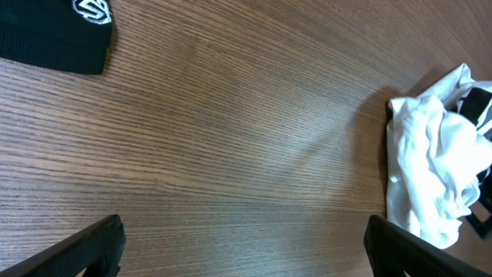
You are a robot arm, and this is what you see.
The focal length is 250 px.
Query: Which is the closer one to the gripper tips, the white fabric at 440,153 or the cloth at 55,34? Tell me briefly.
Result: Nearer: the cloth
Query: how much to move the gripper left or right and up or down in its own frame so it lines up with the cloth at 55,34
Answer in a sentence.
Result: The gripper should go 3.4 inches left and 2.6 inches up.
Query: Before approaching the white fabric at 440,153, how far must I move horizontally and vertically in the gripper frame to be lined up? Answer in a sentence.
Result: Go 7.7 inches right and 2.0 inches down.
